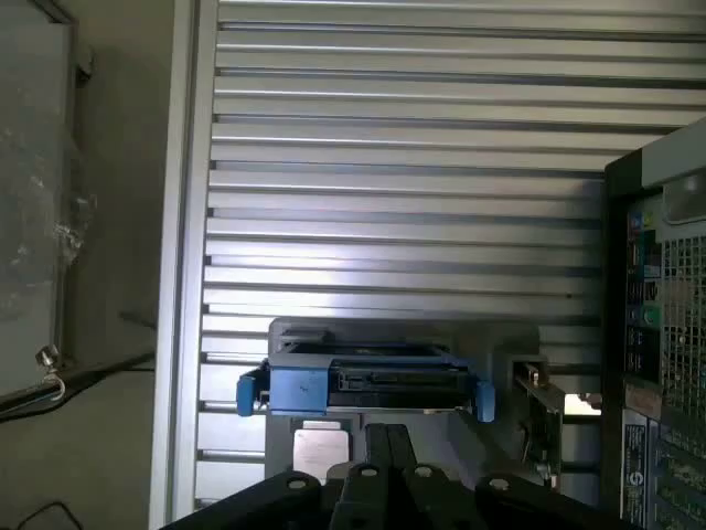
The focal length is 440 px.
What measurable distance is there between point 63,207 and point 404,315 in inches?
42.96

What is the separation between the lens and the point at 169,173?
0.361 metres

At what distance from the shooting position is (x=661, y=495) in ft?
1.011

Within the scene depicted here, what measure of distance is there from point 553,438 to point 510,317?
0.104m

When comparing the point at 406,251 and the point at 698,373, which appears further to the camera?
the point at 406,251

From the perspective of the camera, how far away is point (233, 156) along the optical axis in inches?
14.22

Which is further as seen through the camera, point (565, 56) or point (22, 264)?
point (22, 264)

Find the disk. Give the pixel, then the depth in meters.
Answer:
(368,381), 0.196 meters

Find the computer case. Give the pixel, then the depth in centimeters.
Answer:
(662, 364), 29.0 centimeters

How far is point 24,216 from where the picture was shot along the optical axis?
1057 mm

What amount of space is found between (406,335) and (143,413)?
112.0 centimetres

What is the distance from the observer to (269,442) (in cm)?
33.9

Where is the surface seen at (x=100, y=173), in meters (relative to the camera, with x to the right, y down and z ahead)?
(-0.728, -0.279, 1.247)

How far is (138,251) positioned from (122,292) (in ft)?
0.405

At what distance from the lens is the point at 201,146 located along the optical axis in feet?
1.184

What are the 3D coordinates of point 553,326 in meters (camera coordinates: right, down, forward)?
(0.162, 0.045, 0.348)

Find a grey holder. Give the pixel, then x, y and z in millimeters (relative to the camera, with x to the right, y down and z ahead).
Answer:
[402, 331], at (40, 49, 345)

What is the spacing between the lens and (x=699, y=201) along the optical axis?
0.858 ft

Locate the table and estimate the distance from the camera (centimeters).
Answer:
(418, 165), 35.5 centimeters

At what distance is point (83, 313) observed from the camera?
122.7cm

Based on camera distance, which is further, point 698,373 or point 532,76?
point 532,76

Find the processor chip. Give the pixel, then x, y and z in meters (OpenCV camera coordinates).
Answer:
[320, 451], at (-0.024, 0.135, 0.323)
